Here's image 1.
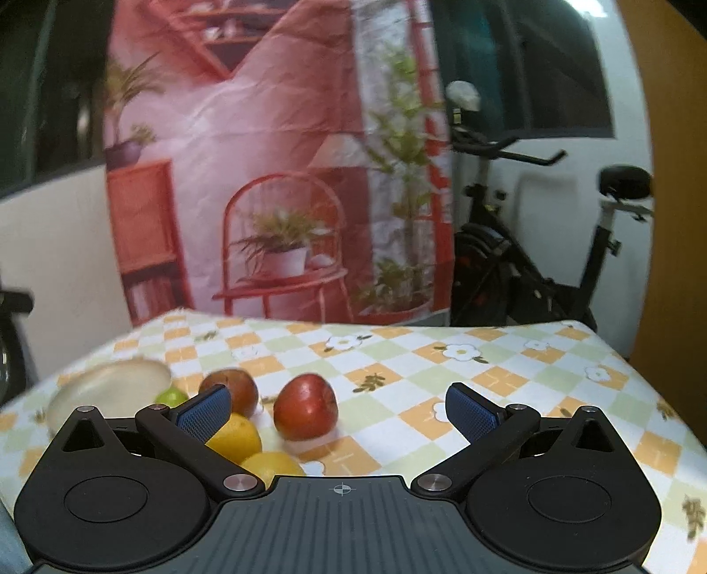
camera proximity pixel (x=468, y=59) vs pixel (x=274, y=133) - Pixel (x=274, y=133)
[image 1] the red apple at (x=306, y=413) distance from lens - 0.27 metres
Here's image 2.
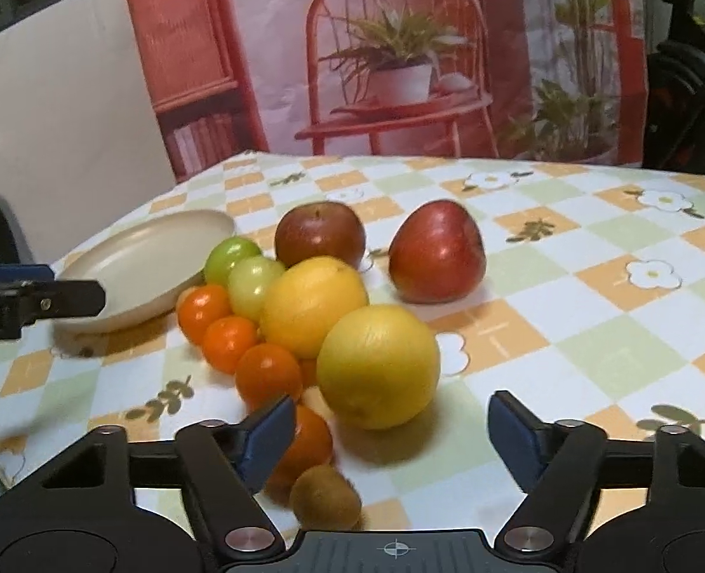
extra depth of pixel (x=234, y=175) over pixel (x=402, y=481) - 0.47 metres
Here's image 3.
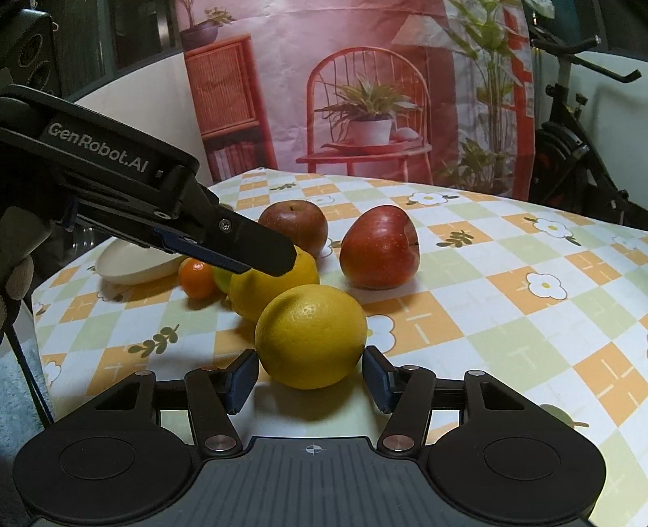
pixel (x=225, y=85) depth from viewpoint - 0.73 metres
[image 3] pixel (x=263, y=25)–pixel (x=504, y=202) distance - 0.81 metres
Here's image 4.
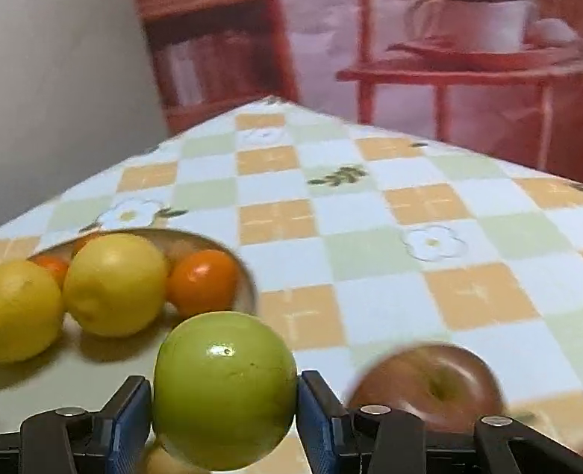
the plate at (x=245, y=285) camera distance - 0.30 metres
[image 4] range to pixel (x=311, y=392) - 0.12 metres
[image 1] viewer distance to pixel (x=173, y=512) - 0.04 metres
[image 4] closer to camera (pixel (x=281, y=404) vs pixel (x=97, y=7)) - Pixel (x=281, y=404)
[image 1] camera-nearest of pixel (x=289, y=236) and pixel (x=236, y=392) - Pixel (x=236, y=392)
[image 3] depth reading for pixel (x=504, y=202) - 0.36 metres
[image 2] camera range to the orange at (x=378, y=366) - 0.19 metres
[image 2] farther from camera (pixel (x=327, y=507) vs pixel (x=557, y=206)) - Pixel (x=557, y=206)
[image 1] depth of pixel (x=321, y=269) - 1.11 metres
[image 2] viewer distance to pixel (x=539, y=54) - 0.99 metres
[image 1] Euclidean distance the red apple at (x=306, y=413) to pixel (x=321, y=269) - 0.87 metres
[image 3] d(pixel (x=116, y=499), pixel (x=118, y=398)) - 0.04 metres
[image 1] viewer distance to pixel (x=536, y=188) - 1.24 metres
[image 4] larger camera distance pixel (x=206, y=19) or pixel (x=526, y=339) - Pixel (x=206, y=19)
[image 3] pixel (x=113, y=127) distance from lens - 0.06 metres
